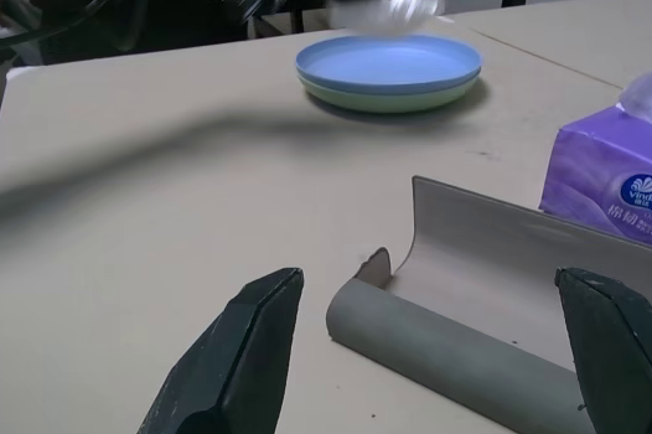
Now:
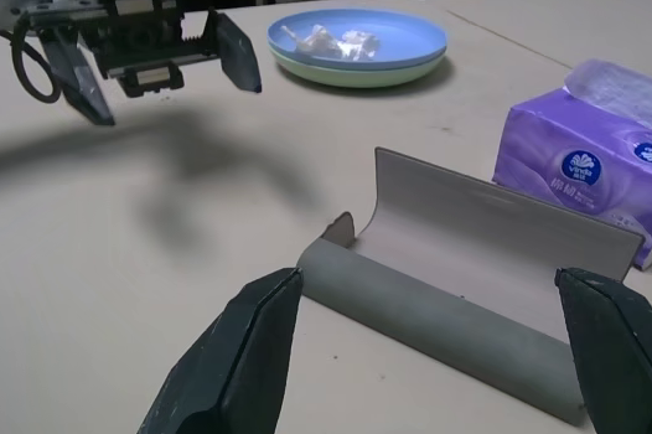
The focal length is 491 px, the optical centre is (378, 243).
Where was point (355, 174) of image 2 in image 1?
[389, 204]
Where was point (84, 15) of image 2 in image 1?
moved
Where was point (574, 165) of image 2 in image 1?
[635, 190]
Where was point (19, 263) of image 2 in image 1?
[33, 309]
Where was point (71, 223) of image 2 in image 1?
[90, 264]
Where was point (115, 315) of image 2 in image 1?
[131, 368]
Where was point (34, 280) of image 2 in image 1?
[47, 328]
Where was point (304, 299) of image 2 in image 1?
[336, 344]
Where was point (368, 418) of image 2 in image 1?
out of view
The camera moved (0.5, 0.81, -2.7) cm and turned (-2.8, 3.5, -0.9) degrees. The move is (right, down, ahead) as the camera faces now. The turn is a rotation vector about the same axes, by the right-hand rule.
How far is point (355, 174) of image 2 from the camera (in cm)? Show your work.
In image 1: (389, 204)
Lens distortion: small
Without the rotation = (389, 204) rotated by (2.8, -3.5, 0.9) degrees = (360, 180)
Parallax in y = 180 − 174 = 6 px, too small to triangulate
Estimated depth ≈ 36.3 cm
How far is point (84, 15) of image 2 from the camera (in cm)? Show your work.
In image 1: it moved, so can't triangulate
Estimated depth ≈ 27.3 cm
